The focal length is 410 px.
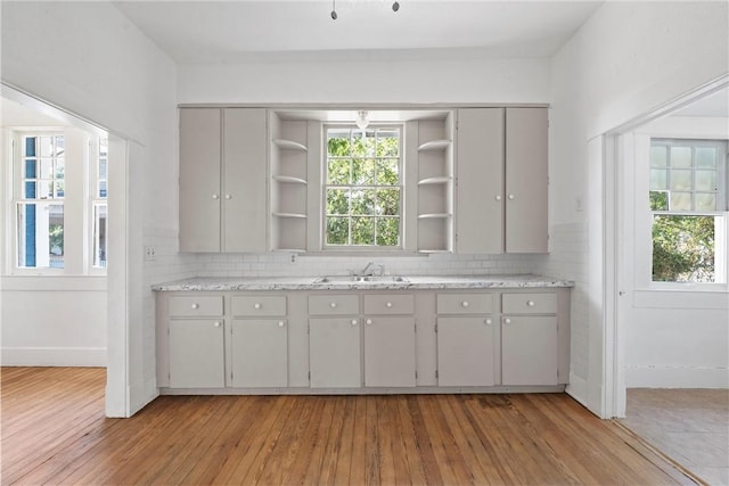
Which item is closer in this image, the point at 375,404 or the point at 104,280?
the point at 375,404

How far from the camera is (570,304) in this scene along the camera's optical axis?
135 inches

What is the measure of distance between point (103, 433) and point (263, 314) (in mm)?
1322

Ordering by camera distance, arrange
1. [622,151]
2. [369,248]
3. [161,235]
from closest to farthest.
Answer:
[622,151]
[161,235]
[369,248]

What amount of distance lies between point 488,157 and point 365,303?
5.65 feet

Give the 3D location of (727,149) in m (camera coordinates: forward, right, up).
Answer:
(3.88, 3.44, 0.89)

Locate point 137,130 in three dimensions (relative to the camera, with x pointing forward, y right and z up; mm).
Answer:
(3188, -1769, 878)

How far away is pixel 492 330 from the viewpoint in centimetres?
343

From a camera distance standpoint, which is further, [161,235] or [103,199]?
[103,199]

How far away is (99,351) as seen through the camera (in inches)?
167

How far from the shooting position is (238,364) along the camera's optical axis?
3391 millimetres

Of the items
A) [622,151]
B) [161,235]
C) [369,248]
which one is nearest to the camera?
[622,151]

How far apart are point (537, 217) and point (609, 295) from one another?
3.22ft

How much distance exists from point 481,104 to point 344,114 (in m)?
1.26

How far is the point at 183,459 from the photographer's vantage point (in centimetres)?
242

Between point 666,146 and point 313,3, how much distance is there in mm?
3449

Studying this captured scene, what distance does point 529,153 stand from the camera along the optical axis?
3709 millimetres

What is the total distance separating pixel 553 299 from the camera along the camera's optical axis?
343cm

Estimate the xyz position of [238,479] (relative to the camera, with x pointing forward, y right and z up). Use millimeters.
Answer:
(2209, -679, -1278)

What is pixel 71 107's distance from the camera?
2.50 metres

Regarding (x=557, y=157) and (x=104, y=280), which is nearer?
(x=557, y=157)

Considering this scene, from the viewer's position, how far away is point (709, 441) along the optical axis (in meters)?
2.62

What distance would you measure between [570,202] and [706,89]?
140 centimetres
